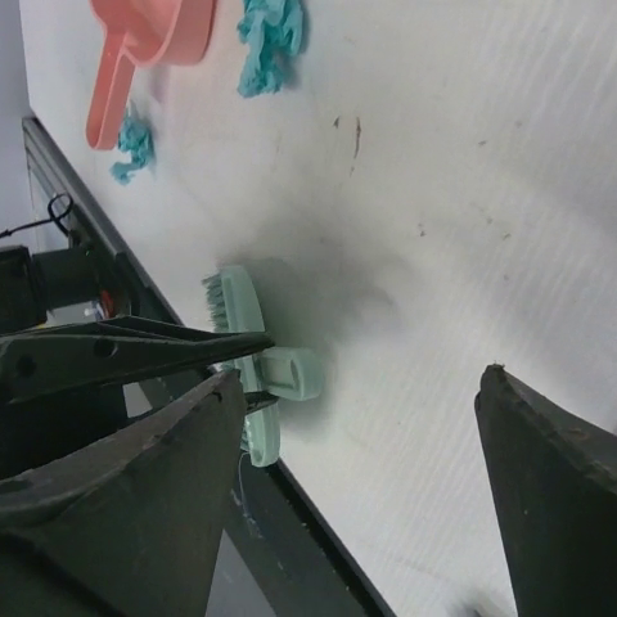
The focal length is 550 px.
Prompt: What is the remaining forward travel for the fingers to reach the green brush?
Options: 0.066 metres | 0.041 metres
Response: 0.066 metres

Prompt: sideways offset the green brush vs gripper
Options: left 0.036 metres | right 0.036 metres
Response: left 0.036 metres

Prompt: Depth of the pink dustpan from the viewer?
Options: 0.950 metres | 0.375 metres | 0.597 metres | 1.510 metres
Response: 0.375 metres

